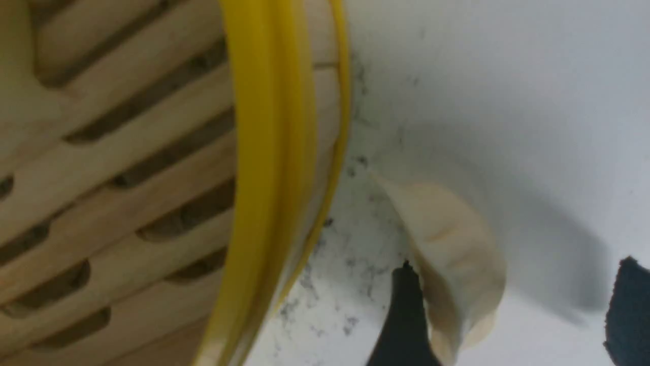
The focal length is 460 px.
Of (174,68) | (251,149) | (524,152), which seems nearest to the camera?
(251,149)

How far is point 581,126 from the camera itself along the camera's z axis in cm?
11.9

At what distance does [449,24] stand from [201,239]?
82 millimetres

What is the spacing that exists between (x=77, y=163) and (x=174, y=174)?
2.4 centimetres

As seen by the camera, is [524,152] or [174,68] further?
[524,152]

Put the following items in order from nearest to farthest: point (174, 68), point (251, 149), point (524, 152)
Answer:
point (251, 149) < point (174, 68) < point (524, 152)

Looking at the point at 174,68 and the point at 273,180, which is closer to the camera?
the point at 273,180

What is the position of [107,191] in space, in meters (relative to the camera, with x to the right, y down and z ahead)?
(-0.055, 0.000, 0.112)

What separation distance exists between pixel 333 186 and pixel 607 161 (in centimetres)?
7.2

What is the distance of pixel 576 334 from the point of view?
0.436 feet

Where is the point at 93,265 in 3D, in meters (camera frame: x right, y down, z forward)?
(-0.061, 0.019, 0.118)

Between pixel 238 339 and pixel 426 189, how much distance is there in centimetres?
7.2

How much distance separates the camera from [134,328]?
0.397 ft

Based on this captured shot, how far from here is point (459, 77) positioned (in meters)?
0.121

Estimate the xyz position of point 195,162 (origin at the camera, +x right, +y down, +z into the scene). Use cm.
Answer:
(-3.1, -0.7, 10.5)

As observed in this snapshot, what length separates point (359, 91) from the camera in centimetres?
12.6

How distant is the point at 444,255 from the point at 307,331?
0.052 m

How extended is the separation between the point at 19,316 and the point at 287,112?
0.112 m

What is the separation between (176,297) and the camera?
4.62 inches

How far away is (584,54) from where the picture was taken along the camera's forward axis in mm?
115

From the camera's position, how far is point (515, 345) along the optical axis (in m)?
0.137

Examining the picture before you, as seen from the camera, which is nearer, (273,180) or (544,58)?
(273,180)

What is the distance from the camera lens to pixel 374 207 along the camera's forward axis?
0.436 ft
